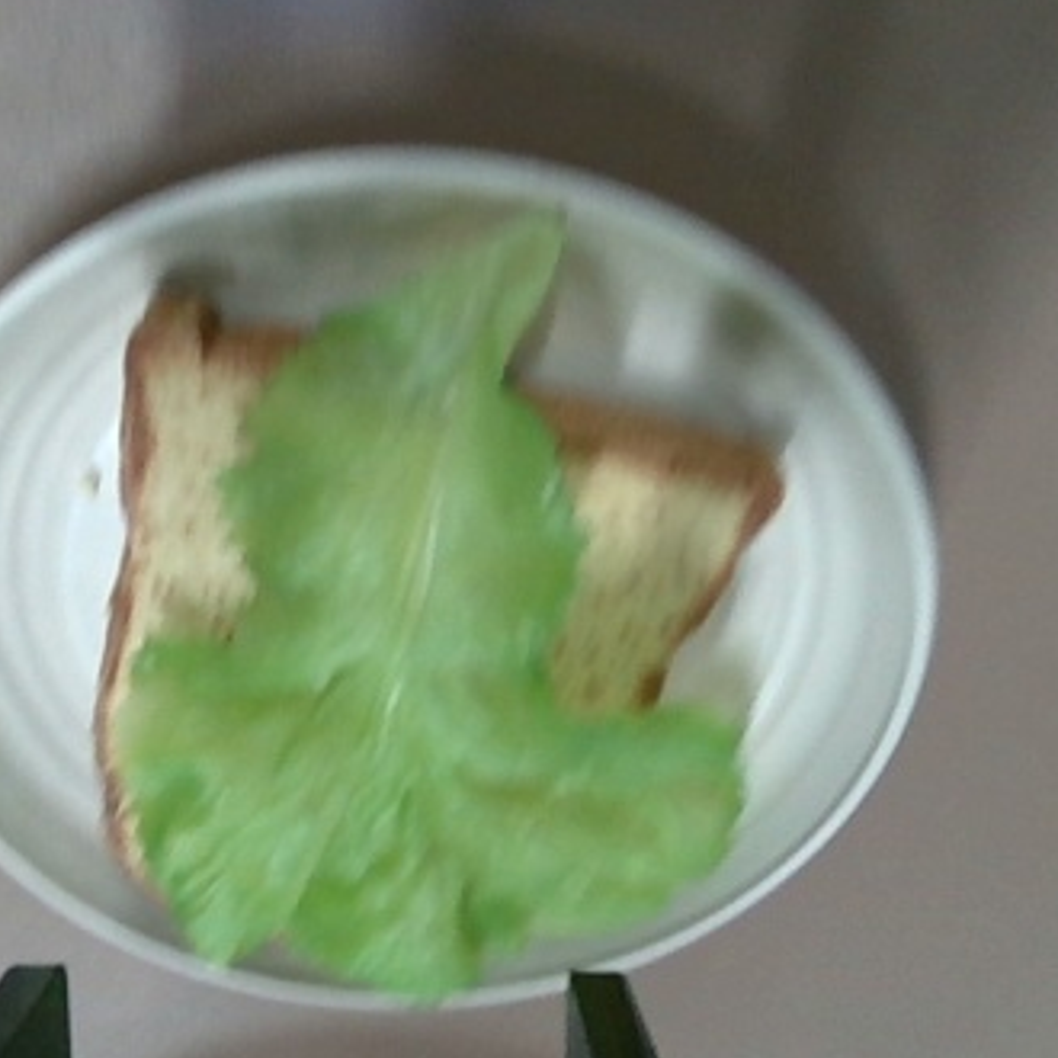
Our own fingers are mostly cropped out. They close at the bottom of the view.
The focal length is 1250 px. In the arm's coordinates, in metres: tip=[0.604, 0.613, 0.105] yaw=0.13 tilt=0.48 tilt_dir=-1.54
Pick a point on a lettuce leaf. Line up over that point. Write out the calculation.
Lettuce leaf: at (360, 777)
Going straight down, the gripper lands at: (362, 699)
Error right in the image ≈ -0.001 m
Error up in the image ≈ -0.018 m
Image right, in the arm's axes = (cos(yaw), sin(yaw)) = (cos(0.13), sin(0.13)) = (0.992, 0.130)
Image up, in the arm's axes = (-sin(yaw), cos(yaw)) = (-0.130, 0.992)
Move = error right × image right + error up × image up = -0.001 × (0.992, 0.130) + (-0.018) × (-0.130, 0.992) = (0.001, -0.018) m
New position = tip + move = (0.604, 0.613) + (0.001, -0.018) = (0.605, 0.595) m
Distance to move = √(0.001² + (-0.018)²) = 0.018 m
Lined up to begin with (within 0.02 m)? 0.018 < 0.02, so yes
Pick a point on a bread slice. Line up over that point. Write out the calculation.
Bread slice: at (668, 492)
Going straight down, the gripper lands at: (362, 699)
Error right in the image ≈ 0.054 m
Error up in the image ≈ 0.031 m
Image right, in the arm's axes = (cos(yaw), sin(yaw)) = (cos(0.13), sin(0.13)) = (0.992, 0.130)
Image up, in the arm's axes = (-sin(yaw), cos(yaw)) = (-0.130, 0.992)
Move = error right × image right + error up × image up = 0.054 × (0.992, 0.130) + 0.031 × (-0.130, 0.992) = (0.050, 0.038) m
New position = tip + move = (0.604, 0.613) + (0.050, 0.038) = (0.654, 0.651) m
Distance to move = √(0.050² + 0.038²) = 0.063 m
Lined up to begin with (within 0.02 m)? 0.063 ≥ 0.02, so no
